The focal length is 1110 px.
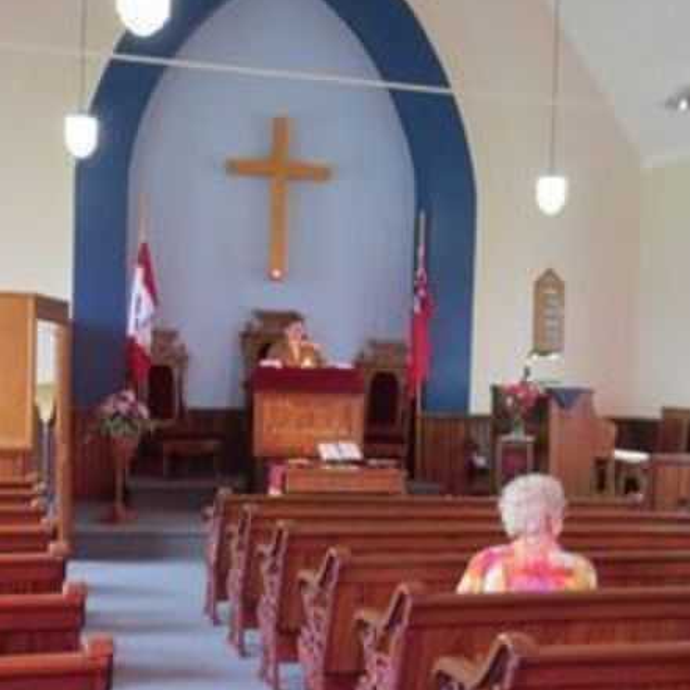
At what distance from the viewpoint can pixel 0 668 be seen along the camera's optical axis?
228 cm

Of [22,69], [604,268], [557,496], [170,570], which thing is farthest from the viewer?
[604,268]

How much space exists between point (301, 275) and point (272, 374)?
104 inches

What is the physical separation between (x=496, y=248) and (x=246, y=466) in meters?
3.30

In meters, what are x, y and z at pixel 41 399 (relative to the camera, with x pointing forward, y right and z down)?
(8.02, -2.19, 0.39)

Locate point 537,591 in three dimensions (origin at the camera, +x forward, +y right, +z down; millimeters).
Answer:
(3120, 545, 700)

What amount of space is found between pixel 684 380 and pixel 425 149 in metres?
3.42

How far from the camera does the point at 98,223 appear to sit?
32.8ft

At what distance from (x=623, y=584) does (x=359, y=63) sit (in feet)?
26.2

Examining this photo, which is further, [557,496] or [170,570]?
[170,570]

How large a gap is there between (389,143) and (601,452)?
376 centimetres

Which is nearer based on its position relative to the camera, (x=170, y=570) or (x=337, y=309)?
(x=170, y=570)

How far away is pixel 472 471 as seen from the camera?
35.3ft

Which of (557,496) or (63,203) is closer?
(557,496)

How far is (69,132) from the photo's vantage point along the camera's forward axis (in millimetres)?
7803

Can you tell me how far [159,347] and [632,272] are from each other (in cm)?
500

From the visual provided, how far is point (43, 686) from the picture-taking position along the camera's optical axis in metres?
2.31

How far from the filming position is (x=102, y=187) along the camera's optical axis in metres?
10.0

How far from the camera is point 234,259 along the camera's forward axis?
10917 millimetres

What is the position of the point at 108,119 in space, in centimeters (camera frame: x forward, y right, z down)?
(1004, -210, -199)

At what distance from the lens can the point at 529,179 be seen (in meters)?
11.3

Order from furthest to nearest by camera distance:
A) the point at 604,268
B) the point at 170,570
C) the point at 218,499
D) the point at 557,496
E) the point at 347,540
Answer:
1. the point at 604,268
2. the point at 170,570
3. the point at 218,499
4. the point at 347,540
5. the point at 557,496

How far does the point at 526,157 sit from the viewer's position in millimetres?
11285
